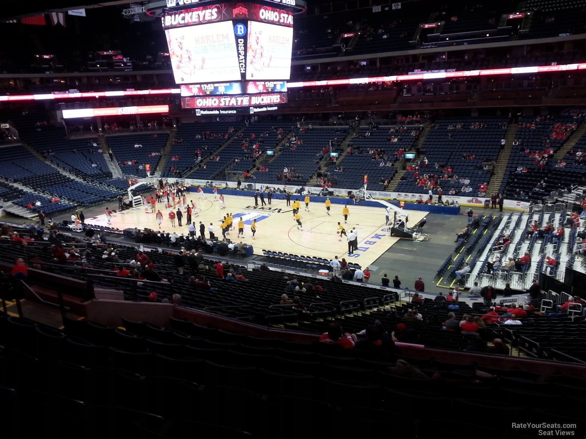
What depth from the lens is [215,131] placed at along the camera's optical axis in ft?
179

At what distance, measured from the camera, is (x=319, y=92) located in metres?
50.6

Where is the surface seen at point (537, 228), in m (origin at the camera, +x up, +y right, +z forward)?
(-0.47, 13.01, 22.98)

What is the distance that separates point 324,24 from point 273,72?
32434 mm

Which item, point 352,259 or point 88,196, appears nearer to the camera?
point 352,259

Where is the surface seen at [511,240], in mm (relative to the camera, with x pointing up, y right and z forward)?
(-1077, 11418, 22516)

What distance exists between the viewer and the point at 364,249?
24.7 m

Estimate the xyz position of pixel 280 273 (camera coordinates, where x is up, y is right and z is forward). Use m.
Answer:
(-2.45, -0.58, 19.59)

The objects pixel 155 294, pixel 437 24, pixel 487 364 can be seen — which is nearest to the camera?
pixel 487 364

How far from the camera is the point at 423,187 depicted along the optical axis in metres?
35.5

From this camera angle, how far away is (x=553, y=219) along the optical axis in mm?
24250

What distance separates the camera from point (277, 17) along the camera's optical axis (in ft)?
77.7

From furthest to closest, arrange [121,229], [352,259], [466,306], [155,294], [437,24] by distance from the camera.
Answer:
[437,24] → [121,229] → [352,259] → [466,306] → [155,294]

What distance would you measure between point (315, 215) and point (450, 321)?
2273 cm

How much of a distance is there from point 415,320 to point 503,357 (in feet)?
10.4

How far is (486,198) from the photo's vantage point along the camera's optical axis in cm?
3272

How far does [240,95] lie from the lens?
2386cm

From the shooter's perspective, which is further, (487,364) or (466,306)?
(466,306)

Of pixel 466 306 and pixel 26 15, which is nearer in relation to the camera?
pixel 26 15

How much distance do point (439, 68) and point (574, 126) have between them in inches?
537

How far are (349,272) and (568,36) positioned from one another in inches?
1203

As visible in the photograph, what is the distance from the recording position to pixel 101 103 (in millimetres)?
54562

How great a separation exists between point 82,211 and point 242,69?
2029 centimetres
